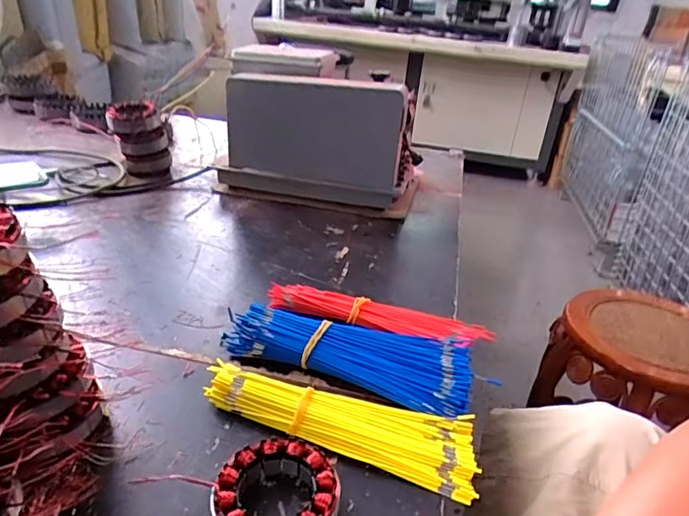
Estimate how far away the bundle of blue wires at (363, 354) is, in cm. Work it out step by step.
Opposite edges: (222, 336), (472, 382)
Actual size ≈ 25.7 cm
Size in the image = √((472 − 222)² + (382 − 336)²) = 254 px
Focal length ≈ 510 px
Depth = focal length × actual size / size in the image = 510 × 25.7 / 254 = 51.6 cm
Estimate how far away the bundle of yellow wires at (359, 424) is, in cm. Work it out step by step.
Opposite edges: (212, 364), (481, 471)
Actual size ≈ 25.5 cm
Size in the image = √((481 − 212)² + (471 − 364)²) = 289 px
Depth = focal length × actual size / size in the image = 510 × 25.5 / 289 = 45.0 cm
